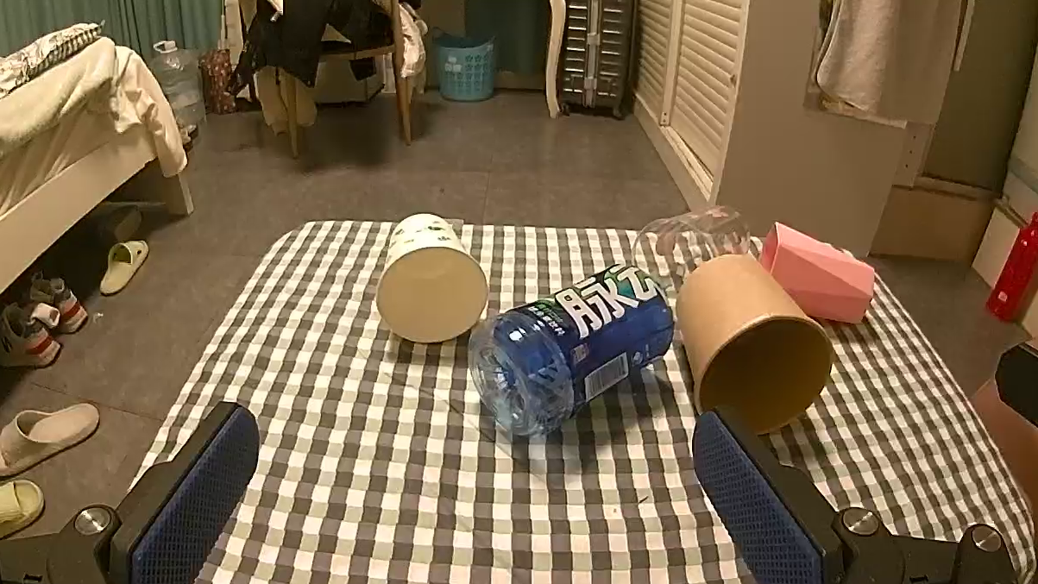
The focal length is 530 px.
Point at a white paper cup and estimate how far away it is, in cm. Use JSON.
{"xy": [431, 280], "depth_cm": 33.5}
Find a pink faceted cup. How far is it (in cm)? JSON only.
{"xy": [820, 270], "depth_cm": 34.4}
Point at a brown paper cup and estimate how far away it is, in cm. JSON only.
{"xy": [758, 345], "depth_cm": 31.5}
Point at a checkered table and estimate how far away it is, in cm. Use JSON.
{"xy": [460, 574], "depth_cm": 21.2}
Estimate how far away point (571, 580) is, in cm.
20.9
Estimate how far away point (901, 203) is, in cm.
127.7
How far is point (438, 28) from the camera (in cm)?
256.3
